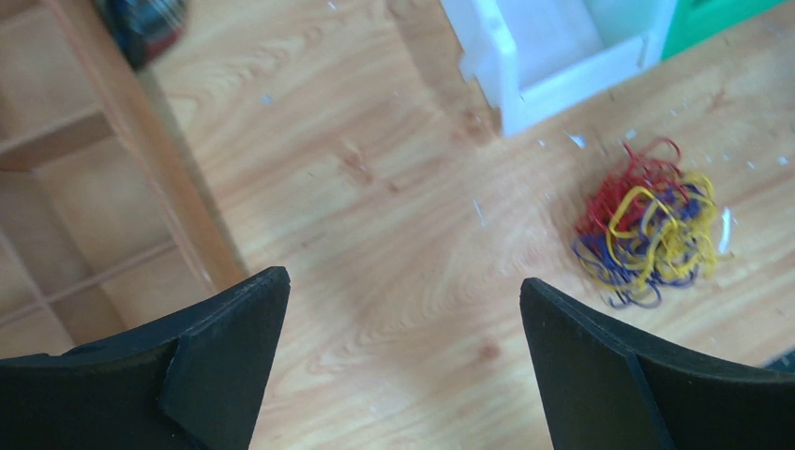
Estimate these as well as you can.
Q1. Can you tell me whether moving the gripper 0.1 m forward would bring its fingertips beyond the plaid cloth at (144, 22)?
A1. no

Q2. Horizontally speaking, would a leftward step take the gripper away from the white bin at (553, 51)?
A2. yes

Q3. Is the gripper to the right or left of the wooden tray at (70, 215) in the image?
A3. right

